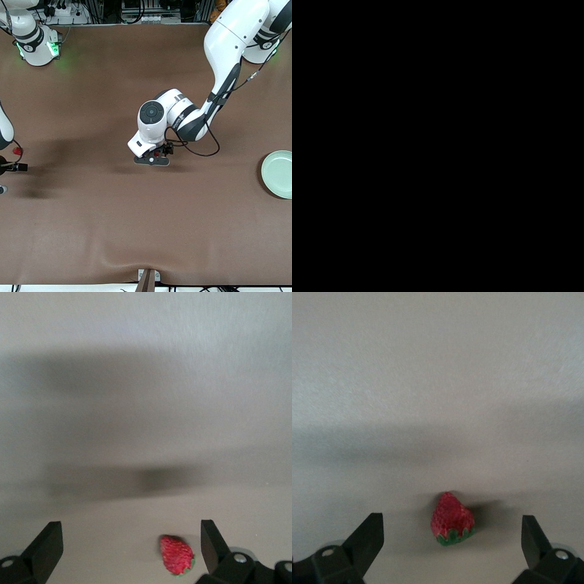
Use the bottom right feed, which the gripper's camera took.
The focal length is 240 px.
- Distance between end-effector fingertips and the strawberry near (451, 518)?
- Approximately 1.1 cm
